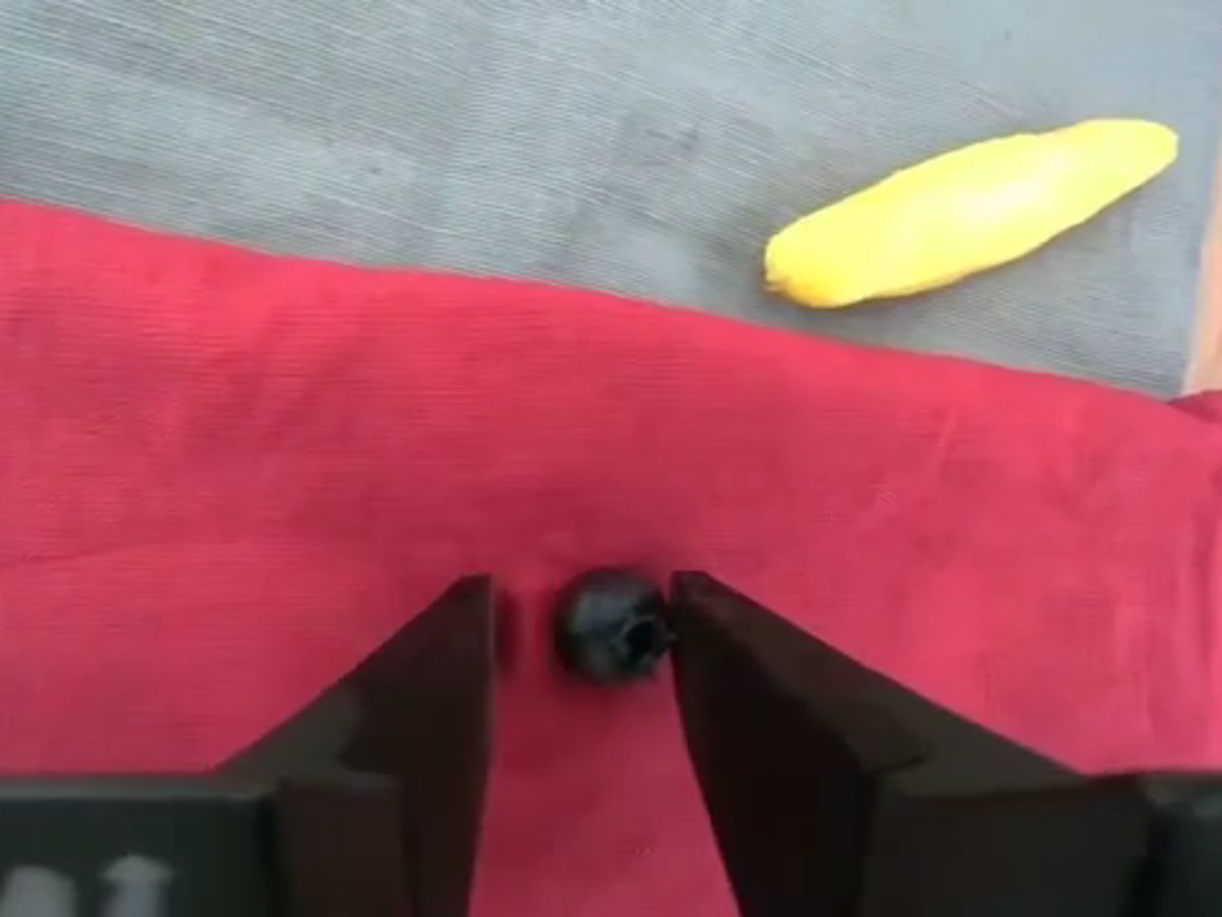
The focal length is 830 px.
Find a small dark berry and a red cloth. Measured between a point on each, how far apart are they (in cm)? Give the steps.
Small dark berry: at (614, 627), depth: about 10.1 cm
Red cloth: at (64, 485), depth: about 9.5 cm
Gap across the image: about 6.7 cm
Depth gap = 10.1 - 9.5 = 0.6 cm
Total distance = sqrt(gap across the image^2 + depth gap^2) = sqrt(6.7^2 + 0.6^2) = 6.7 cm
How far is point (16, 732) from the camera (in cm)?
9.3
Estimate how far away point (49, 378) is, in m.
0.10
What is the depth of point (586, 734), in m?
0.11
